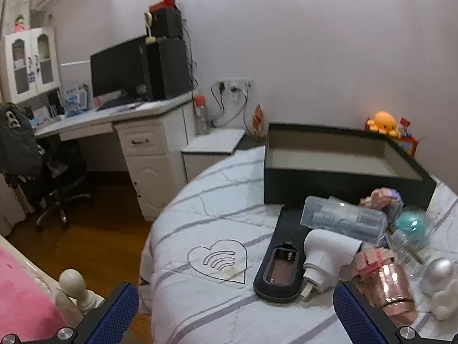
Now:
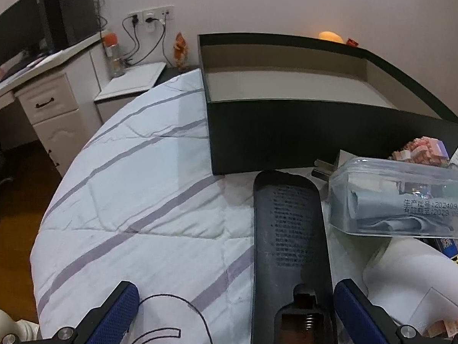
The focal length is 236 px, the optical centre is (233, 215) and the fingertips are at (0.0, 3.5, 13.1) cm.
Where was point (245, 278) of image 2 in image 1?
[268, 240]
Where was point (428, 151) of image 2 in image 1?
[380, 194]
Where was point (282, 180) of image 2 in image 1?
[296, 208]
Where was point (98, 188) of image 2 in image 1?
[205, 199]
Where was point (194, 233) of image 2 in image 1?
[249, 222]
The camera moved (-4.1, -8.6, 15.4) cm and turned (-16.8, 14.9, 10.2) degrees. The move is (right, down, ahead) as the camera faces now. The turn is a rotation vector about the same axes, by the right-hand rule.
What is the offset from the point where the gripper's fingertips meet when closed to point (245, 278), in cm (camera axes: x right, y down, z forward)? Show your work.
Match in image 1: (268, 240)
Lens distortion: small
With the camera's turn undone = (268, 240) rotated by (16.8, -14.9, -10.2) degrees = (204, 169)
Parallax in y = 169 - 278 = -109 px
Pixels from centre = 169 - 215 = -46 px
Depth = (focal length · move down - pixels from centre · move ahead) / parallax = (236 · (-8.6) - (-46) · 15.4) / (-109) = (-2029.6 - (-708.4)) / (-109) = -1321.2 / (-109) = 12.1 cm
Right of the camera ≈ 0.6 cm
Down from the camera ≈ 3.4 cm
Offset = (right, down, depth) - fingertips = (0.6, 3.4, 12.1) - (0.0, 3.5, 13.1) = (0.6, -0.1, -1.0) cm
Between the fingers? yes
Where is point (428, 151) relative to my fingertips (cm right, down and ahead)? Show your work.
Match in image 1: (380, 194)
Lens distortion: too large to triangulate
Depth ≈ 14.4 cm
Right of the camera ≈ 16.7 cm
Down from the camera ≈ -5.4 cm
Offset = (right, down, depth) - fingertips = (16.7, -5.4, 14.4) - (0.0, 3.5, 13.1) = (16.7, -8.9, 1.3) cm
Between the fingers? no
